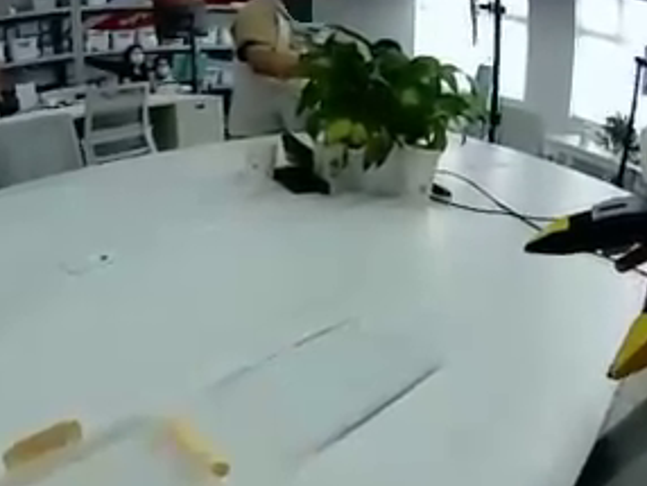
Prompt: Find the depth of the surface at column 530, row 98. [cm]
Response: 529.2

Prompt: Find the real distance, not the image one, between the surface at column 415, row 116 and the surface at column 87, row 30. [cm]
Response: 573.7

Prompt: More than 20 cm between the camera and the surface at column 46, row 480? Return a boolean.
Response: True

Prompt: Give the depth of the surface at column 87, row 30 relative to the camera. [cm]
Response: 508.4

